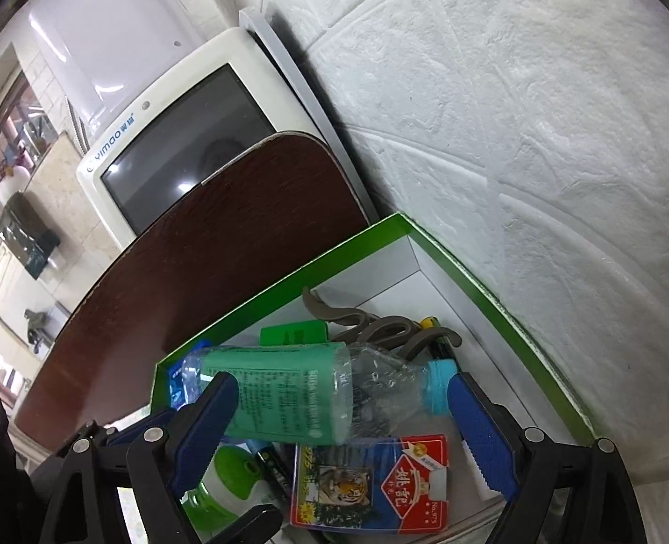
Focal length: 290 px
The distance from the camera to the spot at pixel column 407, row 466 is 12 cm.
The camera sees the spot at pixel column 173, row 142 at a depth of 20 cm.
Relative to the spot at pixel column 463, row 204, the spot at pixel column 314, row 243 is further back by 11 cm.
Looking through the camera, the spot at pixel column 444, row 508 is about 10 cm away.
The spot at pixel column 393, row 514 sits 11 cm from the camera.
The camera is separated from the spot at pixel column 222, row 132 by 21 cm.
